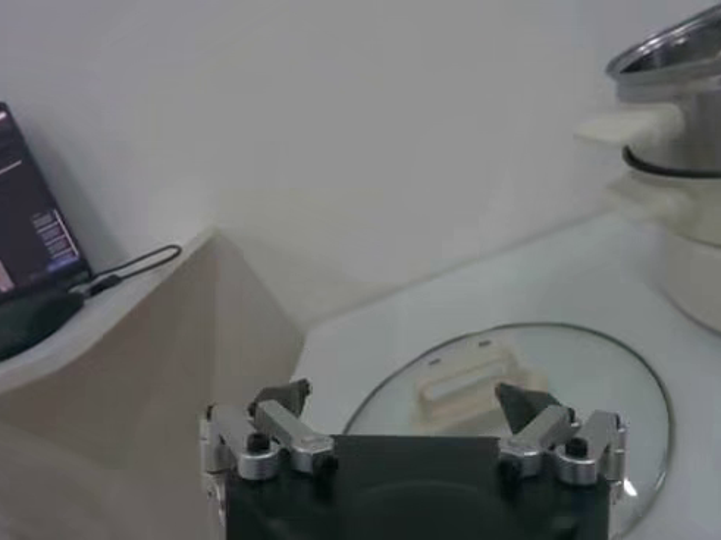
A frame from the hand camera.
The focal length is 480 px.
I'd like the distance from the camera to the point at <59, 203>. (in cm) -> 70.2 cm
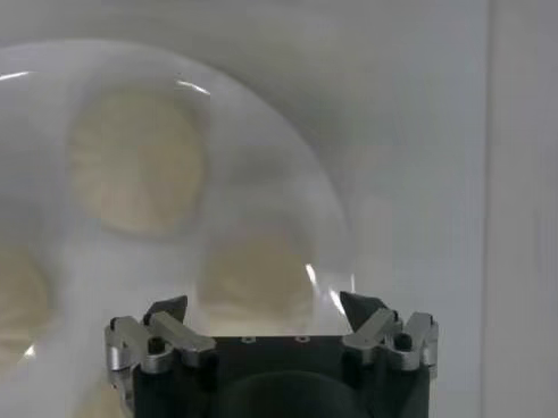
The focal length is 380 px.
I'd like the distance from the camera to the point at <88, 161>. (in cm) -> 21.7 cm
